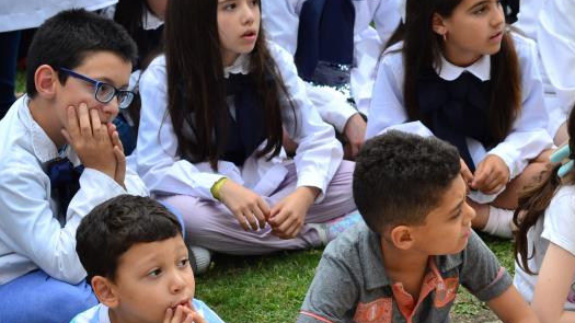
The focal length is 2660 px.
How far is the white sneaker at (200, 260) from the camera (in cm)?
825.8
